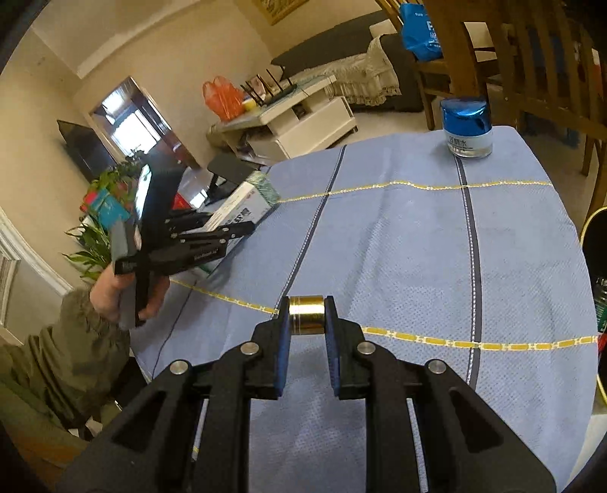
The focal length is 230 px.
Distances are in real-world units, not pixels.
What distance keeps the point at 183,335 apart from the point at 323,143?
4.498 feet

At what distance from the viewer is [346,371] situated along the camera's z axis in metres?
0.06

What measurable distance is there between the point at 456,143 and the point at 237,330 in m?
0.32

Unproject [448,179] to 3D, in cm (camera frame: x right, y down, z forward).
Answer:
(15.7, -7.1, 21.5)

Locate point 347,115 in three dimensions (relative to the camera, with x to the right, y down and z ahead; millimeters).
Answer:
(277, -863, 1370)

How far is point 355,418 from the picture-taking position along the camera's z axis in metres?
0.12

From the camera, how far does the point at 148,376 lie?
0.24 meters

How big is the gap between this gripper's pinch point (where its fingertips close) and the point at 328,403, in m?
0.08

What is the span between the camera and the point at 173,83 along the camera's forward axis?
7.477 feet

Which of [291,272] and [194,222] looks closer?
[291,272]

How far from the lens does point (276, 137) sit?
1.25 metres

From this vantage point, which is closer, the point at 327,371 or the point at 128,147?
the point at 327,371

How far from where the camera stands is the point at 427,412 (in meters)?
0.05

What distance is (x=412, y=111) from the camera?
1.27 metres

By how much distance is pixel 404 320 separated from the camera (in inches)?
6.03

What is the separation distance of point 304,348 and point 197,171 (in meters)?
3.72

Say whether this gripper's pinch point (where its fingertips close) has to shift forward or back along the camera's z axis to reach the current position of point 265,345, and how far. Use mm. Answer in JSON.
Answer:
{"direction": "back", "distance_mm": 52}

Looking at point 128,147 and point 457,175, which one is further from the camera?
point 128,147

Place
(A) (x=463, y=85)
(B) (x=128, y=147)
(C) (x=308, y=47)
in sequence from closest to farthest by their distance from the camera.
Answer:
(A) (x=463, y=85), (C) (x=308, y=47), (B) (x=128, y=147)

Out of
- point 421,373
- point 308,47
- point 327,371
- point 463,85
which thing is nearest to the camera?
point 421,373

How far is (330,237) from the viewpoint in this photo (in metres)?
0.25

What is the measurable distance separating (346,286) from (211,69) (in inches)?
146.19

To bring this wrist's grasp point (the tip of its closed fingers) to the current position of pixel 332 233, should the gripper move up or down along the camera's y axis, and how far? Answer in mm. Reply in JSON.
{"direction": "up", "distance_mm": 48}

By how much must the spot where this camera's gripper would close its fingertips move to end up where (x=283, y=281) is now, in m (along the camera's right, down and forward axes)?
(-0.024, 0.001, 0.108)

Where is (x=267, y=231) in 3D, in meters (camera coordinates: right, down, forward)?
(-0.052, -0.018, 0.310)

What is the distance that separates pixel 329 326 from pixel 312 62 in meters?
3.03

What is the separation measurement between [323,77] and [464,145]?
4.493 ft
